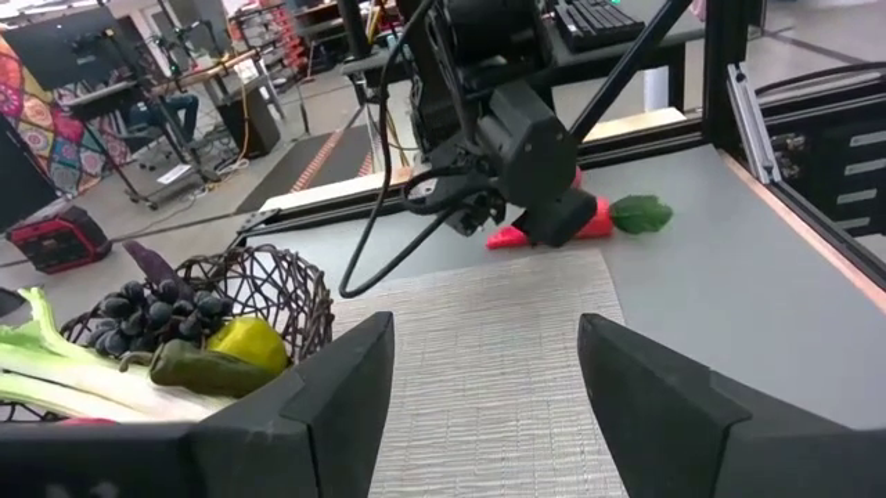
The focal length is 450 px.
The real width of the yellow-green fruit is roughly 40 millimeters.
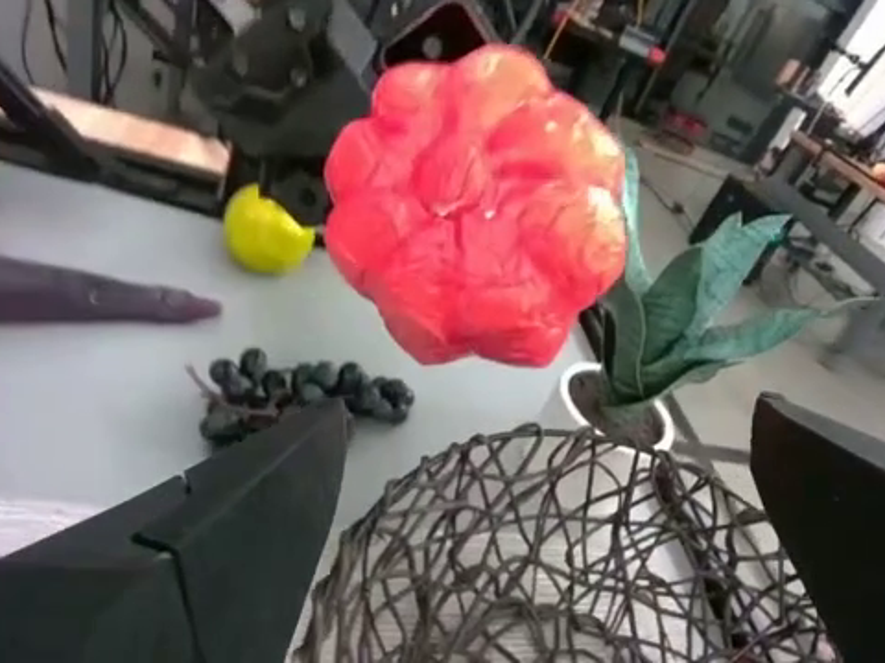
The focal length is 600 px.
The real width of the bumpy red round fruit at (x=476, y=229) is roughly 65 millimeters.
